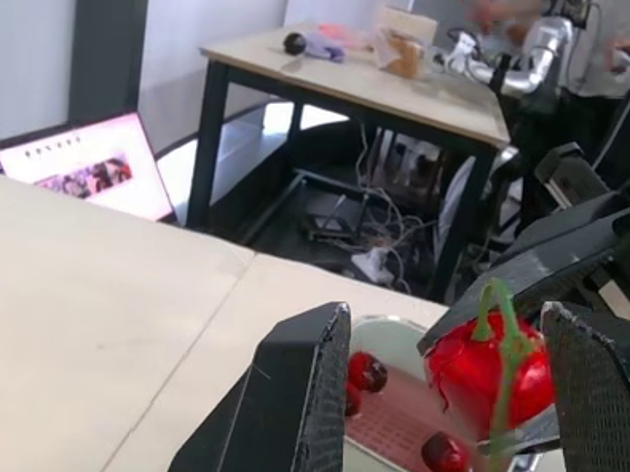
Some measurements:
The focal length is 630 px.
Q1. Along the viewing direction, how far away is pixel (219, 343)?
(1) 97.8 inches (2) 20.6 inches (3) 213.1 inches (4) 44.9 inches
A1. (2)

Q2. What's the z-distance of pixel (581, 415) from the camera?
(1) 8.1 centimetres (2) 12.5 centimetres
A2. (1)

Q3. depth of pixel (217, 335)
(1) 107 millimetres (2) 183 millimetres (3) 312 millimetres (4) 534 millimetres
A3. (4)

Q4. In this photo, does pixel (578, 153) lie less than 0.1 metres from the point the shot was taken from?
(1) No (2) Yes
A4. (1)

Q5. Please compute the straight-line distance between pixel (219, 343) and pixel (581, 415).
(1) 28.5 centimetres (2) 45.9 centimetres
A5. (2)

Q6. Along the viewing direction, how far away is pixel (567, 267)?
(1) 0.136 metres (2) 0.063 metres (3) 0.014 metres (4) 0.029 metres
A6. (1)

